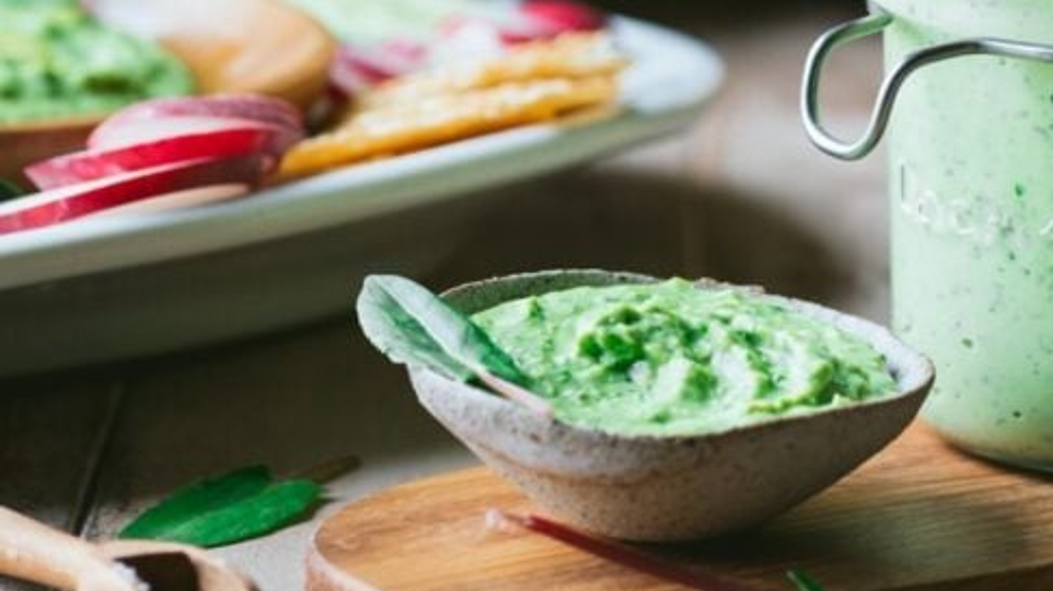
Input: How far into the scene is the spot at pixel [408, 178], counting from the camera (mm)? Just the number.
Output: 791
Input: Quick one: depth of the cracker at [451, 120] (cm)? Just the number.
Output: 80.7
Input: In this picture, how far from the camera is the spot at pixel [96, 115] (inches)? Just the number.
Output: 31.1
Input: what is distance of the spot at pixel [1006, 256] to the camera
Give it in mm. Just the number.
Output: 730
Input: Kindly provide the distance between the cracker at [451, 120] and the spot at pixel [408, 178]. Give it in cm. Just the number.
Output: 1.9
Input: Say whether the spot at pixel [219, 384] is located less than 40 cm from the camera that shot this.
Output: no
